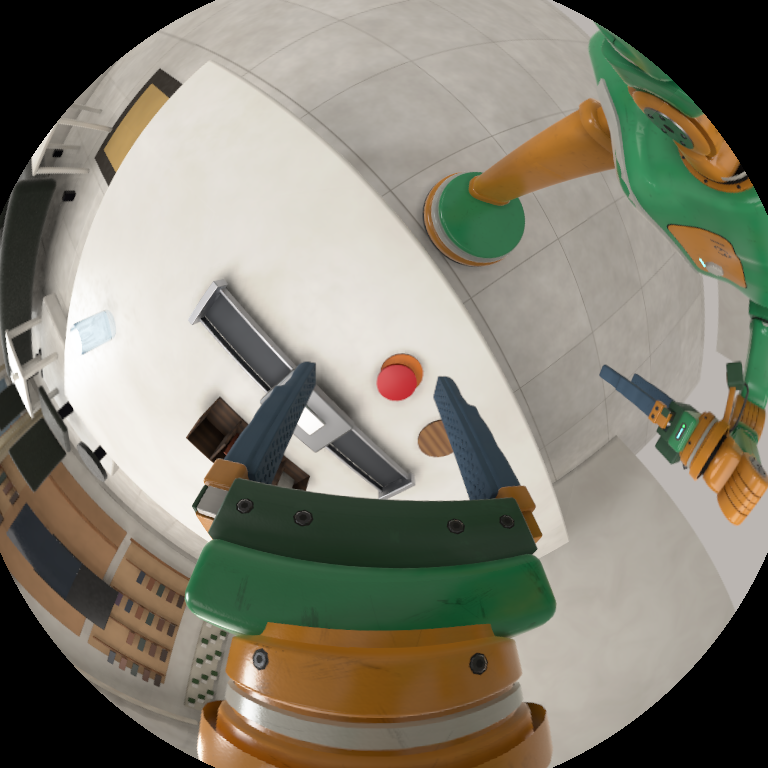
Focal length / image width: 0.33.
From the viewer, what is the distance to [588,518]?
49.94 inches

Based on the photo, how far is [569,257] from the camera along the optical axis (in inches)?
37.08

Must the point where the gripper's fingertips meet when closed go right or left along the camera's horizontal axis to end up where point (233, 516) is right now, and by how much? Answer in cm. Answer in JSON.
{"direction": "left", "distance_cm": 3.0}

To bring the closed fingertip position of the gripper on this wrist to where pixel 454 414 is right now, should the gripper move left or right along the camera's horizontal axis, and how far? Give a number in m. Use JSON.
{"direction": "right", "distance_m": 0.042}

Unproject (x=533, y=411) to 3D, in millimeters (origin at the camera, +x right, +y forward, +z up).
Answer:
(919, 1362, -169)

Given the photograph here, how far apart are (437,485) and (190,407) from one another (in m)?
0.632

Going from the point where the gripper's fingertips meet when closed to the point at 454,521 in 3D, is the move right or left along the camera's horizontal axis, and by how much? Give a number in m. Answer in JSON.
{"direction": "right", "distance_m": 0.023}

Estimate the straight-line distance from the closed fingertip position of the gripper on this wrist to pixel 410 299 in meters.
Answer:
0.258

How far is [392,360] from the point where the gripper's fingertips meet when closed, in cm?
26.1

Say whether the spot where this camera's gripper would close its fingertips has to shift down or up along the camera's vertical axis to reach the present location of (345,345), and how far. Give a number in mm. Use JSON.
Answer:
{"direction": "up", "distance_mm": 62}

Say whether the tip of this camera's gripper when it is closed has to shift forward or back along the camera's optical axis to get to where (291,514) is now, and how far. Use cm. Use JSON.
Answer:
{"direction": "back", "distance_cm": 11.7}

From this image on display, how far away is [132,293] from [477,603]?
70.6cm

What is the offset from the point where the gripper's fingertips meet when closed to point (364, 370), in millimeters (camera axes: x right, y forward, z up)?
(-29, 272, 21)

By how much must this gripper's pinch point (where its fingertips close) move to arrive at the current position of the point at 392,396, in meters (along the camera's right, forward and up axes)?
(0.020, 0.278, -0.025)

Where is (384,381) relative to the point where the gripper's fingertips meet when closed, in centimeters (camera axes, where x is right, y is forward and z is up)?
(0.6, 26.3, 0.2)

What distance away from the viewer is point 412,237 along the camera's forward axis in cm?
34.0

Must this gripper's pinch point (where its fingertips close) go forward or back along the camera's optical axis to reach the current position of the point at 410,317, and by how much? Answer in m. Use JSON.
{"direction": "forward", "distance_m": 0.230}

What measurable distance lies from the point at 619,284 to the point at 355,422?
1.706 metres

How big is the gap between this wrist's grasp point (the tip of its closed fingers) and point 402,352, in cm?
26.5

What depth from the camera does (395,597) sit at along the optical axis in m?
0.036
